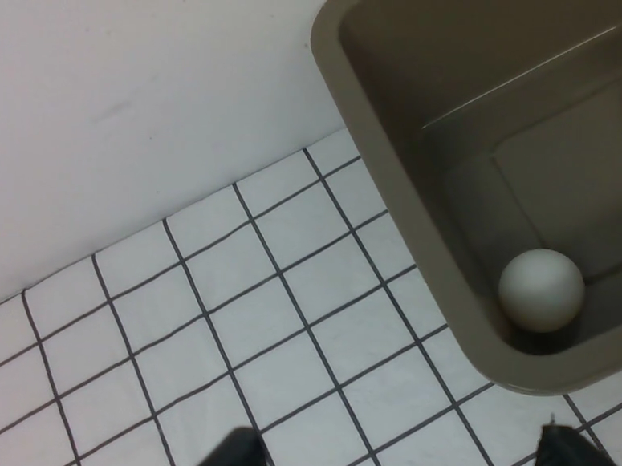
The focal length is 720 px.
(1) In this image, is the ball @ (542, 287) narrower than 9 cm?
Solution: yes
